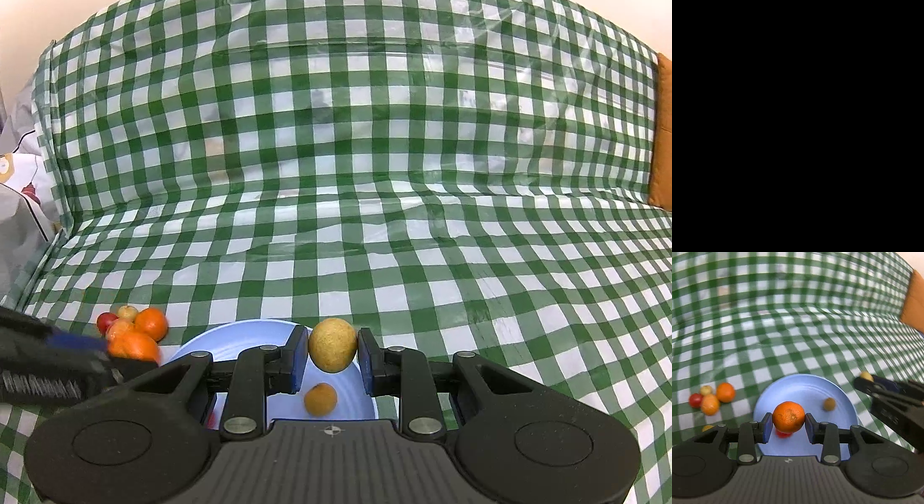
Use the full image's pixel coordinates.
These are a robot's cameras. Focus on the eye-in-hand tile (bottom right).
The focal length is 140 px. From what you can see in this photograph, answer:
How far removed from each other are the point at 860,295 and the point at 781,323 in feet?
1.37

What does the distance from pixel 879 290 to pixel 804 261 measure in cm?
43.3

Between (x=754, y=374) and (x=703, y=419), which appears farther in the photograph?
(x=754, y=374)

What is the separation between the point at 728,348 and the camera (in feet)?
1.05

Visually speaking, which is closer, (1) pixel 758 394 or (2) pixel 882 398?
(2) pixel 882 398

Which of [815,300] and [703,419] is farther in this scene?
[815,300]

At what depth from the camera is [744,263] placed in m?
0.29

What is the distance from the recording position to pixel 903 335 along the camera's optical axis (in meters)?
0.63

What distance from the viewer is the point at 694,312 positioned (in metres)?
0.32

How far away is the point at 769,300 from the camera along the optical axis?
427 millimetres

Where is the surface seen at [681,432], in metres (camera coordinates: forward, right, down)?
(0.192, -0.219, 0.102)

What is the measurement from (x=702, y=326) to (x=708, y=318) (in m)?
0.04

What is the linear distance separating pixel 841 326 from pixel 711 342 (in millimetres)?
419

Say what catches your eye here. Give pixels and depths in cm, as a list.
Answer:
- blue plate [842, 395]: 29.0 cm

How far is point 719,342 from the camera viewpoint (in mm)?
324

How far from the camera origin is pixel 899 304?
0.67m

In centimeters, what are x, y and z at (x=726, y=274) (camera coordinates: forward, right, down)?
(29.5, -19.8, -30.0)

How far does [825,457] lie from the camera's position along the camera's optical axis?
61 millimetres
